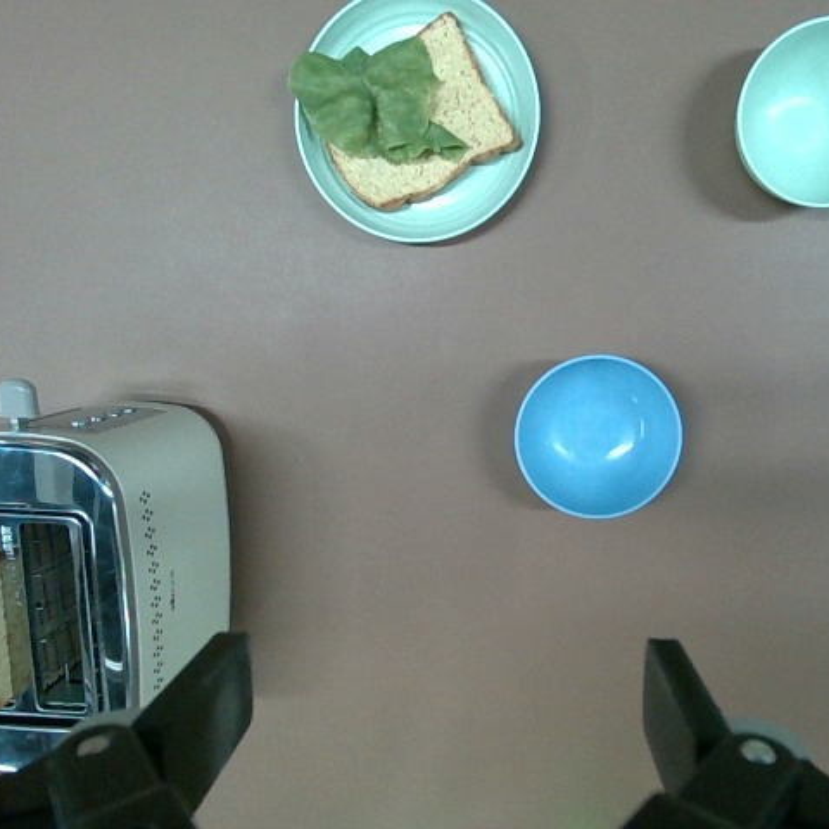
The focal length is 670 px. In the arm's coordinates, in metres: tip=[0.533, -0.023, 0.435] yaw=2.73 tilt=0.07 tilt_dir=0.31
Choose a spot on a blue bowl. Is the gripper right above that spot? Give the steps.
Blue bowl: pixel (598, 422)
Spot straight below the gripper: (504, 426)
Gap right in the image ≈ 0.083 m
Gap up in the image ≈ 0.003 m
Image right, in the arm's axes = (cos(yaw), sin(yaw)) = (cos(2.73), sin(2.73)) = (-0.916, 0.400)
Image up, in the arm's axes = (-sin(yaw), cos(yaw)) = (-0.400, -0.916)
Move = gap right × image right + gap up × image up = 0.083 × (-0.916, 0.400) + 0.003 × (-0.400, -0.916) = (-0.077, 0.030) m
New position = tip + move = (0.533, -0.023) + (-0.077, 0.030) = (0.456, 0.007) m
Distance to move = √((-0.077)² + 0.030²) = 0.083 m
Lined up (within 0.02 m)? 0.083 ≥ 0.02, so no
